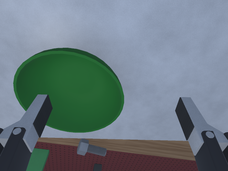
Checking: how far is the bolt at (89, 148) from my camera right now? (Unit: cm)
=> 30.7 cm
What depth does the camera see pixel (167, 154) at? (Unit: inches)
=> 13.6 in
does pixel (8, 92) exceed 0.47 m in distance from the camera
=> Nope
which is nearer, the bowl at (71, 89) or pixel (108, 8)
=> Pixel (108, 8)
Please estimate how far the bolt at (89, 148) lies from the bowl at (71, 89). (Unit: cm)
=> 13.8 cm
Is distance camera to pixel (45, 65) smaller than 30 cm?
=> Yep
